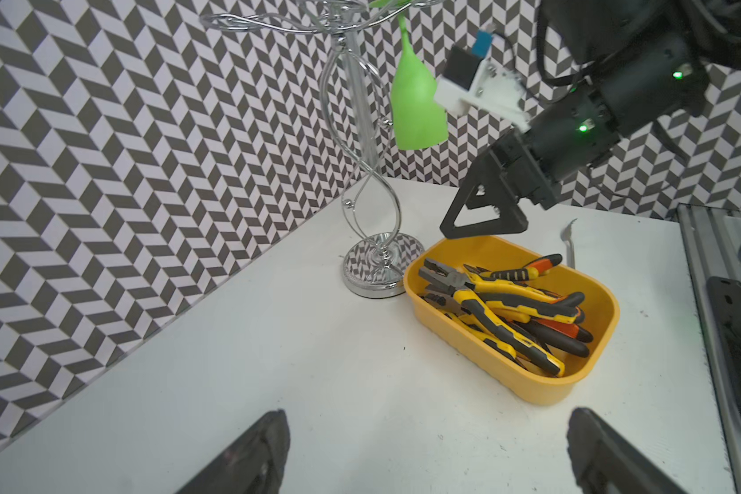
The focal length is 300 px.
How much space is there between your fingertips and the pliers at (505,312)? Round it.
0.27 meters.

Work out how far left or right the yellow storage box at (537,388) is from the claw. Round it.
Right 0.12 meters.

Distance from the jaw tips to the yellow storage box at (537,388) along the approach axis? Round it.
0.14 meters.

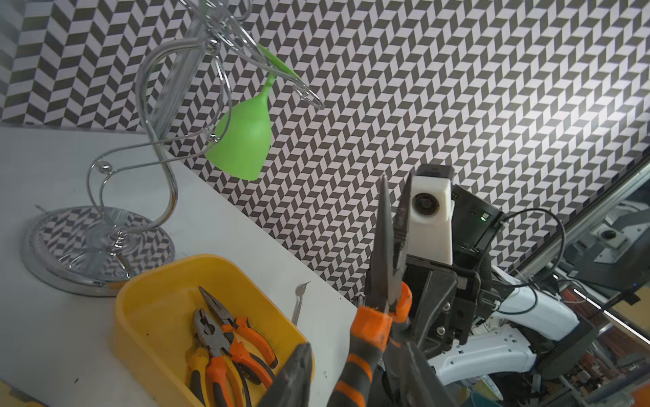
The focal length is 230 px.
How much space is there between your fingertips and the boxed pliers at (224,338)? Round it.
0.31 meters.

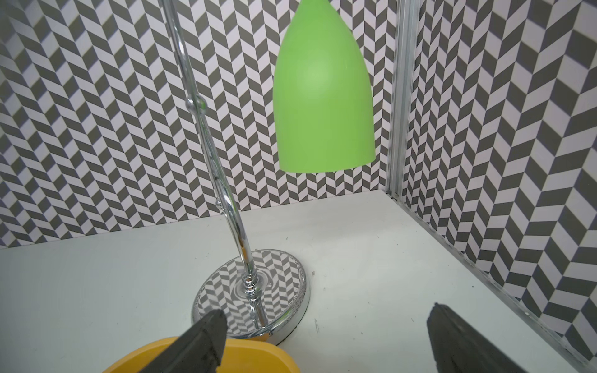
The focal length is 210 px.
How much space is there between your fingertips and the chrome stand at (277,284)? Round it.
0.18 meters.

